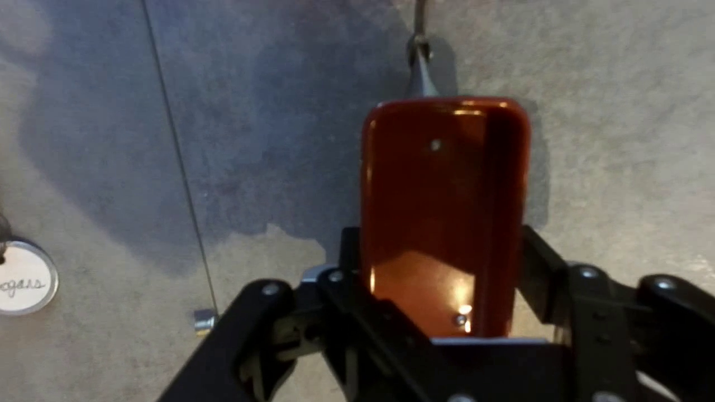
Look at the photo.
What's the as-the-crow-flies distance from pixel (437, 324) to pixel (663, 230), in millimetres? It's about 105 millimetres.
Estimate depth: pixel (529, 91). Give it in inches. It's roughly 6.2 inches from the lens.
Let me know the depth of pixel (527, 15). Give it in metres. Its depth is about 0.152 metres.
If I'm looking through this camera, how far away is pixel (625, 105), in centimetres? 15.9 centimetres, roughly.
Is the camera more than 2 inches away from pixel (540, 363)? Yes
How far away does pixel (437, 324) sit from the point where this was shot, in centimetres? Estimated at 15.2 centimetres.
